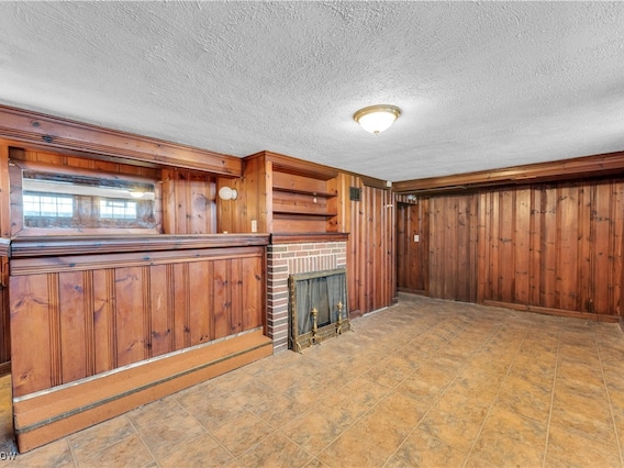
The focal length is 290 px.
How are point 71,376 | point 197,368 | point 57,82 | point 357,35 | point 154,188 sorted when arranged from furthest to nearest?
point 154,188 > point 197,368 > point 71,376 > point 57,82 > point 357,35

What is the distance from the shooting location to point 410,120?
2.31 metres

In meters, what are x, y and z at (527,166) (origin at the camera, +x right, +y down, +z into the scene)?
(2.91, -0.91, 3.93)

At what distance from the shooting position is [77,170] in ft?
8.78

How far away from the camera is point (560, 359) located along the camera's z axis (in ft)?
9.57

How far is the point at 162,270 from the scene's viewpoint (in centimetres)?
248

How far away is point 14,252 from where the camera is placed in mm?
1793

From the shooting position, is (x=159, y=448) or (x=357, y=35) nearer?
(x=357, y=35)

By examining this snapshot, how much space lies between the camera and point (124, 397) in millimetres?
2038

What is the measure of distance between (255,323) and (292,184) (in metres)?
1.83

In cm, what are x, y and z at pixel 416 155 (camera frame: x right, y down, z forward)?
(123, -93, 340)

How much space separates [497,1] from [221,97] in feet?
5.06

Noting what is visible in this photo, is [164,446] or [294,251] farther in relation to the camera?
[294,251]

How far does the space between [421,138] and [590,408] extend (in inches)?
97.7

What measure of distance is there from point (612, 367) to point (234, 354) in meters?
3.57

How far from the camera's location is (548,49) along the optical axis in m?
1.43

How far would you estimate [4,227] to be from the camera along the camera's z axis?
7.88 ft

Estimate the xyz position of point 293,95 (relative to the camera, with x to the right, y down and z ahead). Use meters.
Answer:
(-0.12, -0.92, 1.89)

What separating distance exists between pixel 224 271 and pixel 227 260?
116 millimetres

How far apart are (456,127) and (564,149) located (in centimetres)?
171

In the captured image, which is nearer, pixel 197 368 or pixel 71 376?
pixel 71 376

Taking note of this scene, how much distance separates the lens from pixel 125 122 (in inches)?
91.1

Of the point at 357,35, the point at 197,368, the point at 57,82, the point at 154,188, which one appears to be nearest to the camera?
the point at 357,35
